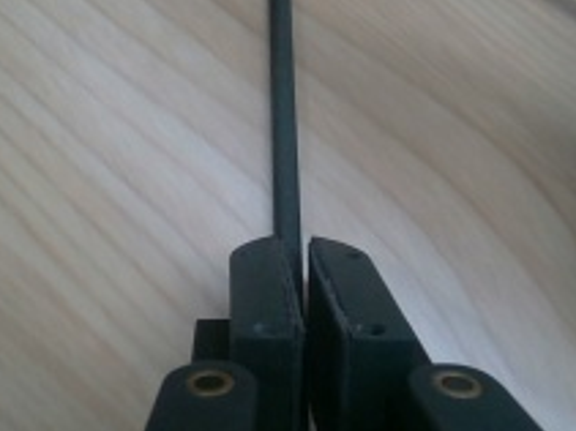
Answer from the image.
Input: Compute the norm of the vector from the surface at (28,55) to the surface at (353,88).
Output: 72 millimeters.
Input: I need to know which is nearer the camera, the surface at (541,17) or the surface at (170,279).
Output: The surface at (170,279).
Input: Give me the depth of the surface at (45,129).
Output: 122 millimeters.
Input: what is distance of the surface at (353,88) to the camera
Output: 132 millimeters.
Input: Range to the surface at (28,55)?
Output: 129 millimeters.
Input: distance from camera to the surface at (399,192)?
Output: 123 millimeters.
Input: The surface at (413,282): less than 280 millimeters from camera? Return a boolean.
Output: True
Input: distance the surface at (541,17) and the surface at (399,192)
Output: 56 millimeters.
